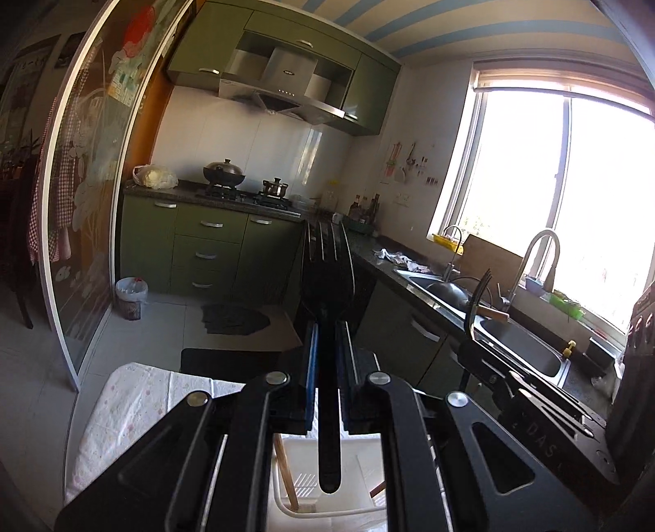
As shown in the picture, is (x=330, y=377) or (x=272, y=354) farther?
(x=272, y=354)

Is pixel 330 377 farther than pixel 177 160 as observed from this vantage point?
No

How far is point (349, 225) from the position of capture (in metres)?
1.846

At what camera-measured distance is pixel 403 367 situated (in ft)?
2.680

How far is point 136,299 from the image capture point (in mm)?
1221

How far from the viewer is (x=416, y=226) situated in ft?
5.156

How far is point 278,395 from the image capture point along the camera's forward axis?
0.074 m

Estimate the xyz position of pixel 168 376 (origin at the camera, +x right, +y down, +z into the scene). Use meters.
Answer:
(-0.246, 0.169, 0.311)

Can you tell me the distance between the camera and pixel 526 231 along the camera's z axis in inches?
39.64

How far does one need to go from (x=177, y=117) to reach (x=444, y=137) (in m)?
1.999

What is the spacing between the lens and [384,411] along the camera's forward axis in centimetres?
6.6

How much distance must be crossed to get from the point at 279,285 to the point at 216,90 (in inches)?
64.99

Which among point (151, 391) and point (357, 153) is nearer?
point (151, 391)

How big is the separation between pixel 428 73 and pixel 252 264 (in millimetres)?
2038

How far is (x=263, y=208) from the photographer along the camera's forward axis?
5.215ft

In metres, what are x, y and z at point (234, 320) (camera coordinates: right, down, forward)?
(-0.641, 0.366, 1.674)

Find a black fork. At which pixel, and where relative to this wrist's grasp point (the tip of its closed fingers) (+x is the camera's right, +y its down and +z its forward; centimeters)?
[328, 294], offset (0.2, -2.2, -1.1)

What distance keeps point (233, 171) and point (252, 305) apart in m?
0.989
